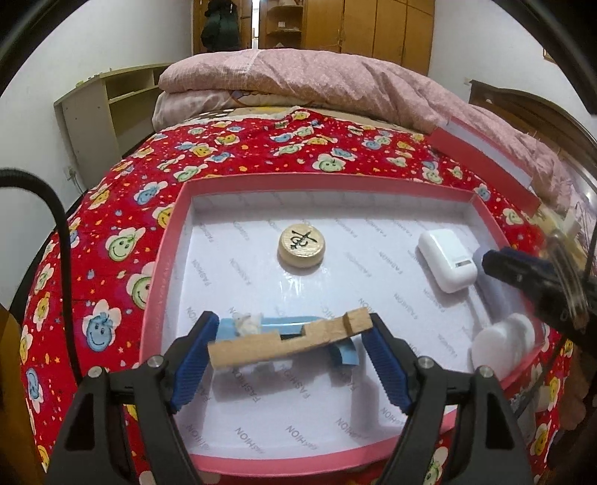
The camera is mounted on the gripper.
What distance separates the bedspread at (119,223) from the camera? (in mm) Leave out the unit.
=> 170
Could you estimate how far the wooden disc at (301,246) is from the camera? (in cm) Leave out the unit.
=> 14.6
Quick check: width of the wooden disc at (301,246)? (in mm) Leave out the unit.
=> 30
